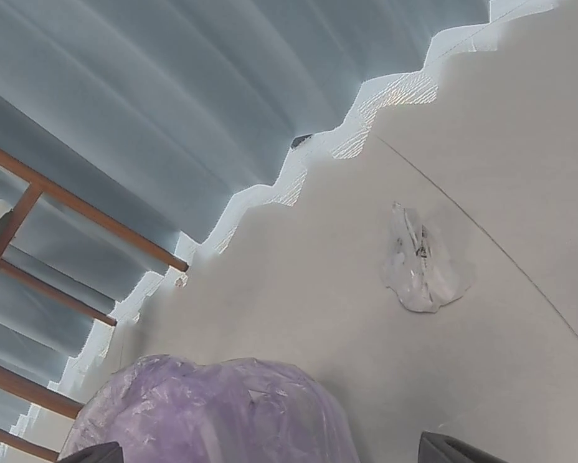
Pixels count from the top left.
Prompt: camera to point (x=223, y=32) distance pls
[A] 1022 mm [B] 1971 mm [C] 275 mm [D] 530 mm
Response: [D] 530 mm

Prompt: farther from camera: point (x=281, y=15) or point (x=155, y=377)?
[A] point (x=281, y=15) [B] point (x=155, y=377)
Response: [A] point (x=281, y=15)

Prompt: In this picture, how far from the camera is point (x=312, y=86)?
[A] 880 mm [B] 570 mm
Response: [B] 570 mm

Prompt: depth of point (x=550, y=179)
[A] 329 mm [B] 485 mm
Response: [A] 329 mm

